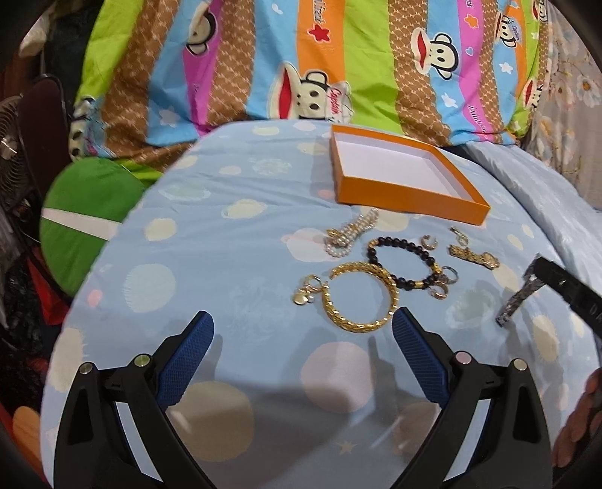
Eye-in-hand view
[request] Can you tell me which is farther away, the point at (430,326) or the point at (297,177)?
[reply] point at (297,177)
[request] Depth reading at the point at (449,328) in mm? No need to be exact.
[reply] 145
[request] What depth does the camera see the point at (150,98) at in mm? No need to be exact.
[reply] 385
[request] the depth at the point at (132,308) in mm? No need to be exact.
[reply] 137
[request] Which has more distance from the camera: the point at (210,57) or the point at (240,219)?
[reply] point at (210,57)
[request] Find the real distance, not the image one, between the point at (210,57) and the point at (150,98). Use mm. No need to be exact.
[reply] 214
